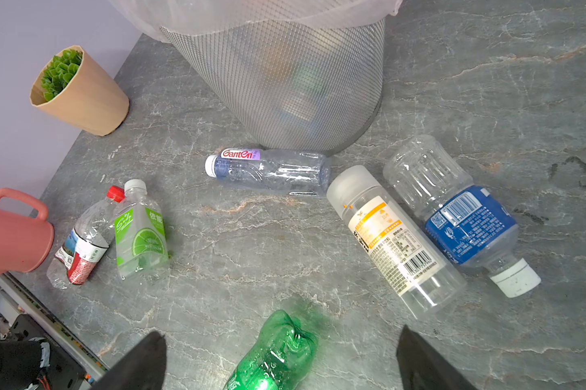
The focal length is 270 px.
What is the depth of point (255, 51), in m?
0.221
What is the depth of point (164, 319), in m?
0.385
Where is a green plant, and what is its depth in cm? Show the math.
Location: (59, 73)
Endpoints: (43, 95), (75, 50)
Size in the image = √((75 − 43)² + (95 − 50)²) = 55 px
True size ≈ 10.7 cm
Distance = focal length × true size ÷ size in the image = 270 × 10.7 ÷ 55 = 52.5 cm
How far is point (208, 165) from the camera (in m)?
0.408
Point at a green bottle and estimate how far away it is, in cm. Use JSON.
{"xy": [265, 379], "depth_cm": 26.2}
